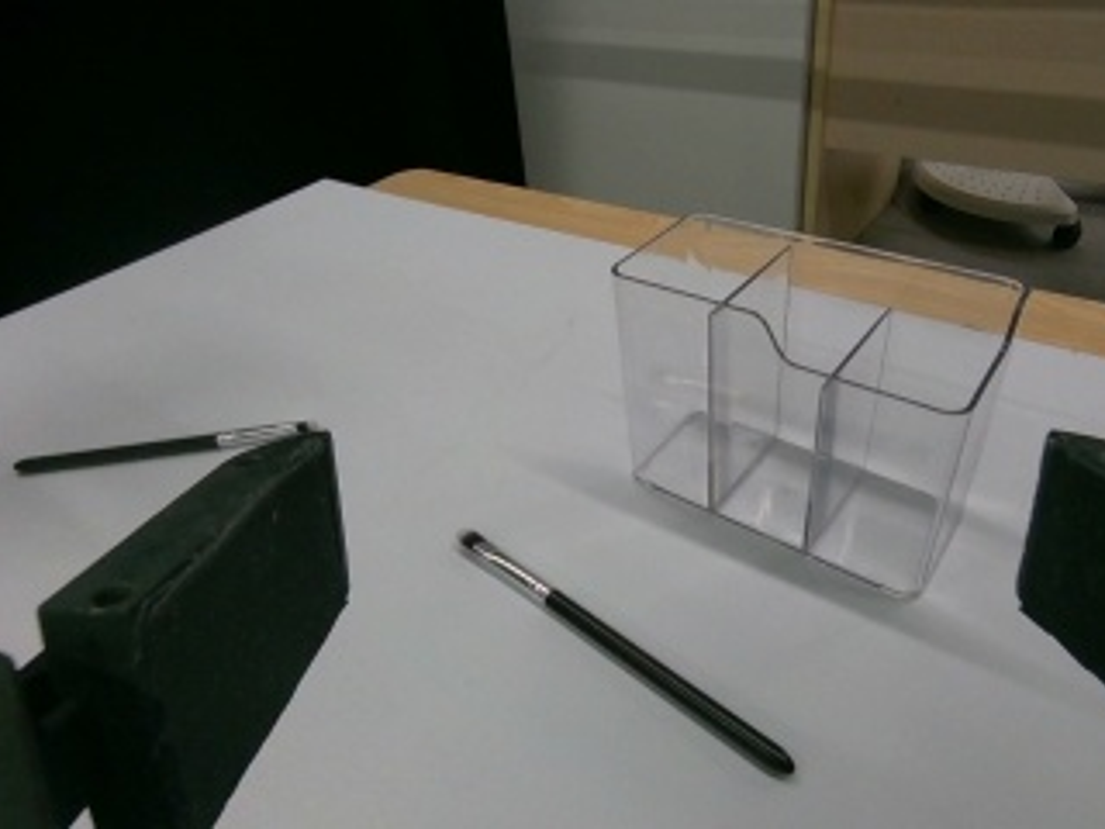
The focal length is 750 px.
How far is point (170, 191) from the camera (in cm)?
133.1
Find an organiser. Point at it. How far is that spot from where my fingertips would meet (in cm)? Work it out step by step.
Where the fingertips would meet: at (672, 457), depth ≈ 11.2 cm
Organiser: at (744, 291), depth ≈ 26.2 cm
Ahead = object depth - fingertip depth = 26.2 - 11.2 = 15.0 cm
Right of the fingertips ≈ 3.7 cm
Down from the fingertips ≈ -4.9 cm
Straight-line distance = sqrt(ahead^2 + right^2 + down^2) = sqrt(15.0^2 + 3.7^2 + (-4.9)^2) = 16.2 cm
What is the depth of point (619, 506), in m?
0.316
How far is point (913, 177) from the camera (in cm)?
194.2
